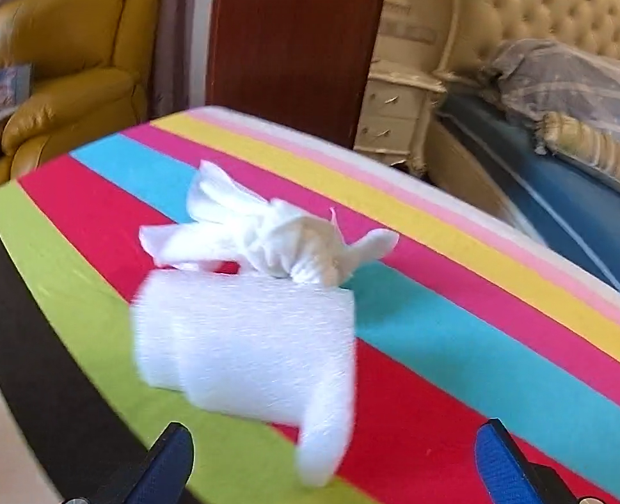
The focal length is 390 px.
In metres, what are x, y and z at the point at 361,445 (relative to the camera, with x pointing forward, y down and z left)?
(0.141, 0.076, -0.020)

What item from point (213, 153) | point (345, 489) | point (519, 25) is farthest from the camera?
point (519, 25)

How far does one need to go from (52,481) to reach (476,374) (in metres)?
0.198

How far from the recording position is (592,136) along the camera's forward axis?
944 mm

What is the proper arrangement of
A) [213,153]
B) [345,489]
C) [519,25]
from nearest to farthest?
[345,489] < [213,153] < [519,25]

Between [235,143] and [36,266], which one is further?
[235,143]

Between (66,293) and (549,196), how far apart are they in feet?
3.590

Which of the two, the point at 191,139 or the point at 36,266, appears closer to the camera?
the point at 36,266

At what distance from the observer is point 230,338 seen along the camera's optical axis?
0.418 ft

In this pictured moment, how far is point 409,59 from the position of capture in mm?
1629

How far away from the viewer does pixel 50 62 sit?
44.37 inches

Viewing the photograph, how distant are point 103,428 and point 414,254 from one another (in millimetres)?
204

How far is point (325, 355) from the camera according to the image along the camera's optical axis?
0.396ft

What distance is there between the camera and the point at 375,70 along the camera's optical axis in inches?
58.26

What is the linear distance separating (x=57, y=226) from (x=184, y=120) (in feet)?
0.766

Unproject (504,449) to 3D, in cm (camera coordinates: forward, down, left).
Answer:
(8.3, 4.9, -5.0)

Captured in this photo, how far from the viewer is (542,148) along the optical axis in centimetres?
101.6

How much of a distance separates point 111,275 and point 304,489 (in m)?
0.160

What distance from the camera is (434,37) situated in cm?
155.6

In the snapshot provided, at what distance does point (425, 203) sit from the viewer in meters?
0.308

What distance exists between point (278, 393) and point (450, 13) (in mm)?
1878

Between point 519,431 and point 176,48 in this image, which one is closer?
point 519,431

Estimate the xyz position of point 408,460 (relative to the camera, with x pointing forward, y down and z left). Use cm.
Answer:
(13.7, 8.1, -3.9)
